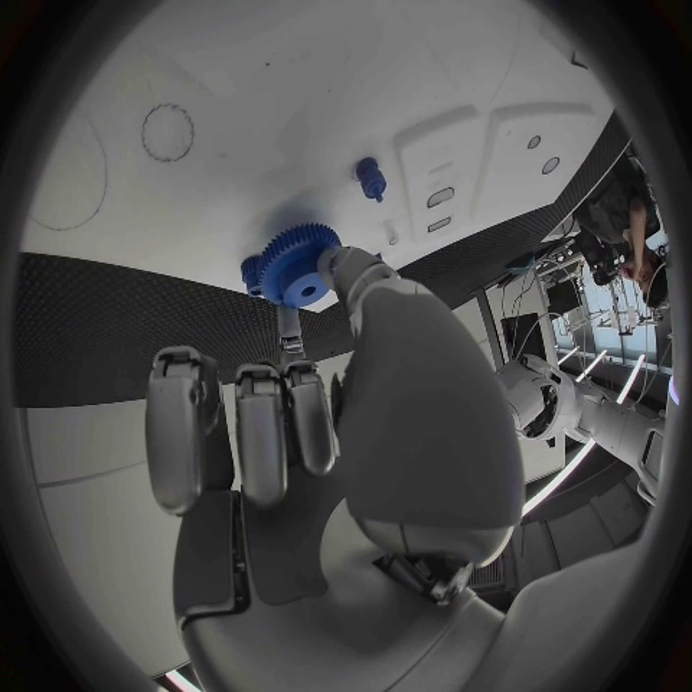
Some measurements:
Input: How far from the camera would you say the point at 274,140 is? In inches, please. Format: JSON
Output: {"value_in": 2.7}
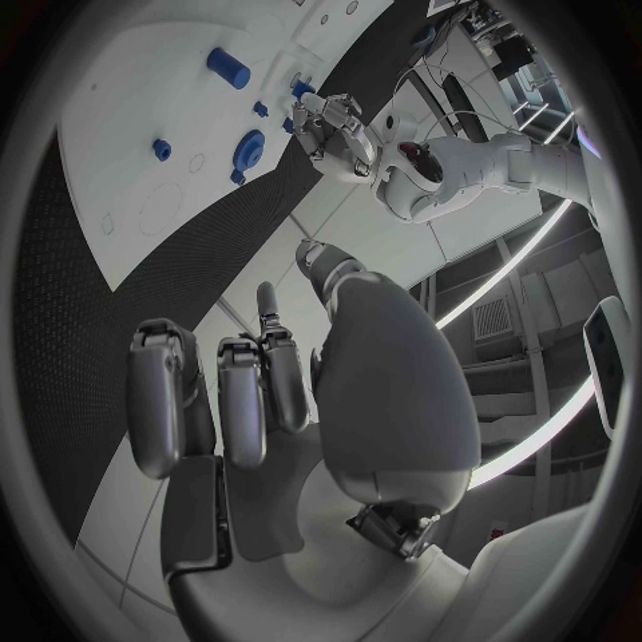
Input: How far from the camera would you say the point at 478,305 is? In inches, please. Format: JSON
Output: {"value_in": 73.2}
